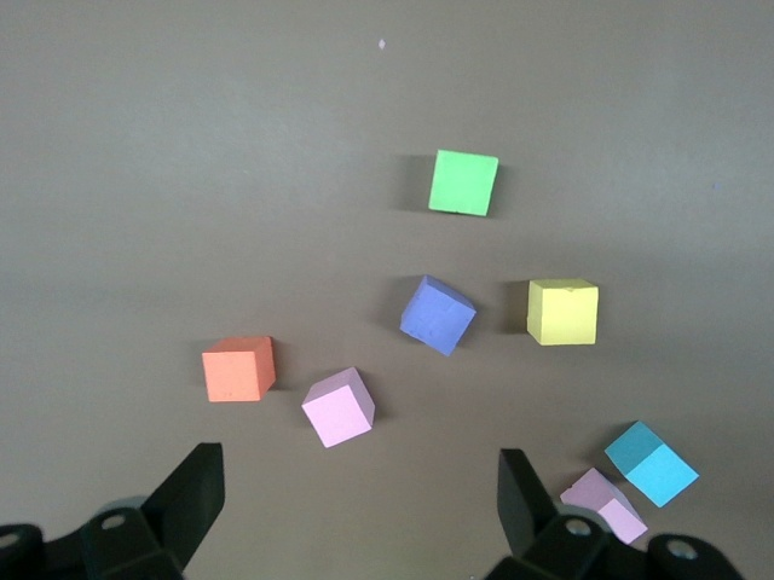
Question: If you packed items into a bag while scanning the picture left to right, would the pink block at (340, 407) go in after the yellow cube at (562, 305)?
Answer: no

Question: Which edge should a side-to-side scan start from, right or left, if the yellow cube at (562, 305) is meant to come ahead of the blue block at (437, 317)?
Answer: right

Question: If a banner gradually covered the image from the bottom up, which of the yellow cube at (562, 305) or the pink block at (340, 407) would be hidden first?
Answer: the pink block

